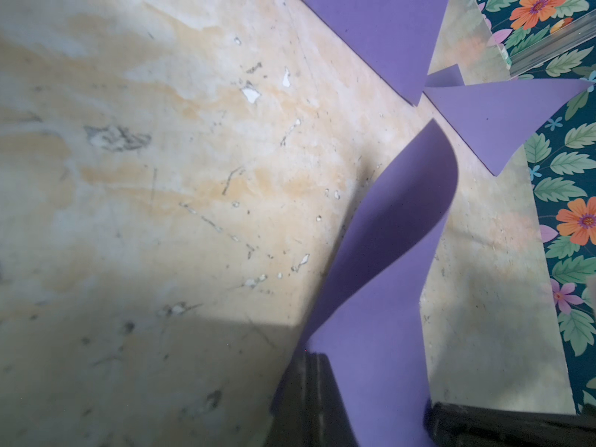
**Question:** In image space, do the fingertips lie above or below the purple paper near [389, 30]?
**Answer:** below

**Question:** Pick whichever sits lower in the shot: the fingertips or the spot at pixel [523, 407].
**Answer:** the spot at pixel [523, 407]

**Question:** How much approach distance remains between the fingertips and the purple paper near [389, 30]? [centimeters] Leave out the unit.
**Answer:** 13.7

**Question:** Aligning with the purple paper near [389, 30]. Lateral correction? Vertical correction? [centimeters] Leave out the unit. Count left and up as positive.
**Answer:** (-4.8, 12.0)

